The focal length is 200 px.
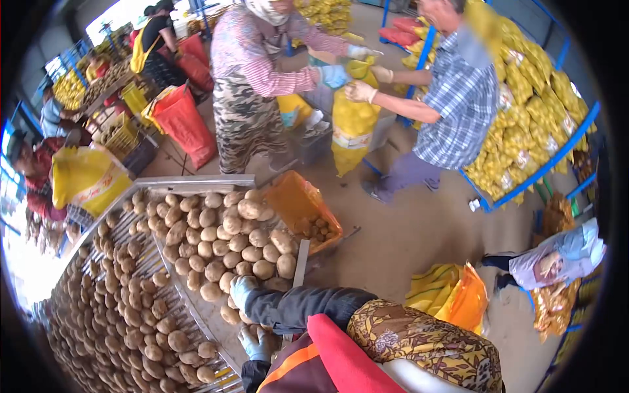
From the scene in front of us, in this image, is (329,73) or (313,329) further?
(329,73)

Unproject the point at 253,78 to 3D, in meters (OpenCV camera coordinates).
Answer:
(-0.164, -0.365, 0.538)

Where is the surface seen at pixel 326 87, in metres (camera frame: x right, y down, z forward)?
(0.140, -0.725, 1.223)

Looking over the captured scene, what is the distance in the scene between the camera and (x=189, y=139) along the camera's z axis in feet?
4.396

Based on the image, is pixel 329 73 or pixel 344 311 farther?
pixel 329 73

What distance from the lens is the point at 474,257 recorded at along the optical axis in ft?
3.514

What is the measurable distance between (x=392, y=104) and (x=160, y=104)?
4.742 feet

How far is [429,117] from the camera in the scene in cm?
55.2

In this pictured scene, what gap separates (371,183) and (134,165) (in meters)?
2.257

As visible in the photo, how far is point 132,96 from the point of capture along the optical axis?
1306 mm

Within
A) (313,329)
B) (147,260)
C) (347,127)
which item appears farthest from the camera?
(347,127)

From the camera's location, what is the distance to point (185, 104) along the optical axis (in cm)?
103.1

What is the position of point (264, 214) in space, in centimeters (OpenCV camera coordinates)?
(-12.1, 5.9, 58.0)

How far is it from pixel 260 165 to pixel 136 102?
1.524m

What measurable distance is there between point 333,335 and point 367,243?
1256 millimetres

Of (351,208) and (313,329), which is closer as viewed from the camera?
(313,329)

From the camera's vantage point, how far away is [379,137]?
131.8 centimetres

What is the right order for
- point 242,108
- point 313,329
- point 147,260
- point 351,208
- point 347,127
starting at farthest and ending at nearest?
point 351,208, point 347,127, point 242,108, point 147,260, point 313,329

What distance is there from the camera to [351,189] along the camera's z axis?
1433mm

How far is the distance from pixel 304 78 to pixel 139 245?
850 millimetres

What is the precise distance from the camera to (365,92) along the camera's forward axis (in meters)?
0.651

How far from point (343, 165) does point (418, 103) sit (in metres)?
0.629

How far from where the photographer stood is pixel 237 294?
0.430 metres
